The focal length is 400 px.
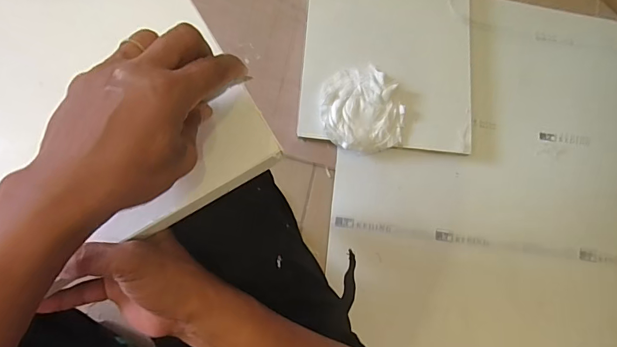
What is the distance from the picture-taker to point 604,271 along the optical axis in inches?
33.40

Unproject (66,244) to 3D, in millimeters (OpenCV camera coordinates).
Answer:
(-143, 42, 240)

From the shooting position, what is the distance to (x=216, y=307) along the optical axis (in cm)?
31.7

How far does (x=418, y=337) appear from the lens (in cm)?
80.0

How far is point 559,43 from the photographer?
36.88 inches

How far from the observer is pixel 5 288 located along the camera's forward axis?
22.3cm

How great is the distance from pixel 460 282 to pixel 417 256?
4.26 inches

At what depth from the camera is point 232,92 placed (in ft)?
1.093

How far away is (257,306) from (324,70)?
620 millimetres

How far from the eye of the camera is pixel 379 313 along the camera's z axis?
31.45 inches

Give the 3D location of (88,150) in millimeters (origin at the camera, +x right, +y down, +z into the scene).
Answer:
(-127, -13, 233)

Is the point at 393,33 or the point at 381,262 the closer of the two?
the point at 381,262

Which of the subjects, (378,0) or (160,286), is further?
(378,0)

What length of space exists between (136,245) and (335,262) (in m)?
0.553

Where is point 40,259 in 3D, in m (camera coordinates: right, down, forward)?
(-0.151, 0.049, 0.230)

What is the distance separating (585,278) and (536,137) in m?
0.322

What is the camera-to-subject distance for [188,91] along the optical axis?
0.838ft

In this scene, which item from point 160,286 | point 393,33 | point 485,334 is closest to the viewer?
point 160,286

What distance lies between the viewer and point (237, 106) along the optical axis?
334mm

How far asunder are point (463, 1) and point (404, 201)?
1.648 feet

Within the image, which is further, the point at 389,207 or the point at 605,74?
the point at 605,74

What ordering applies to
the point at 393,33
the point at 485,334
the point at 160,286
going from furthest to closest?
the point at 393,33
the point at 485,334
the point at 160,286

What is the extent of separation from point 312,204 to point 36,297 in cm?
61.5
